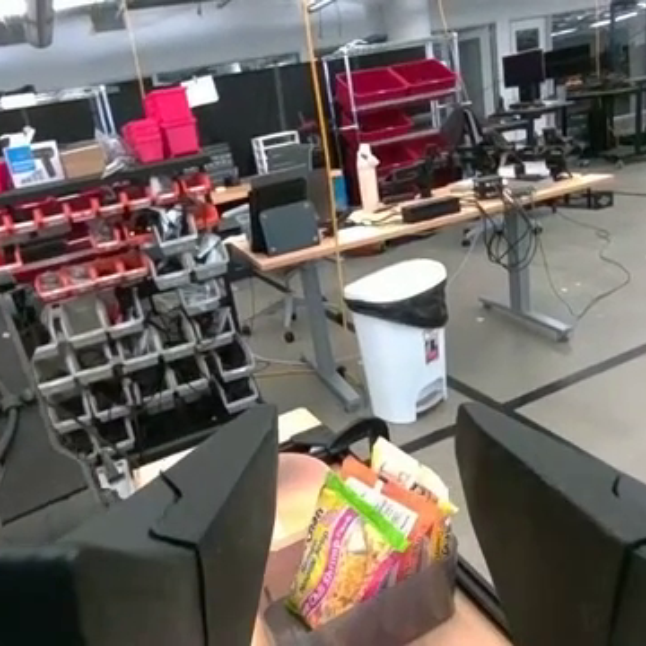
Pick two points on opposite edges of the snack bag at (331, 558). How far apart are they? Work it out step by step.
Real span ≈ 13.3 cm
Edges: (291, 609), (372, 508)
Apparent span = √((372 − 291)² + (609 − 508)²) = 129 px
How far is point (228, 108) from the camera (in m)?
4.938
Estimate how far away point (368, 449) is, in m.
0.860
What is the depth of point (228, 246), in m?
2.580
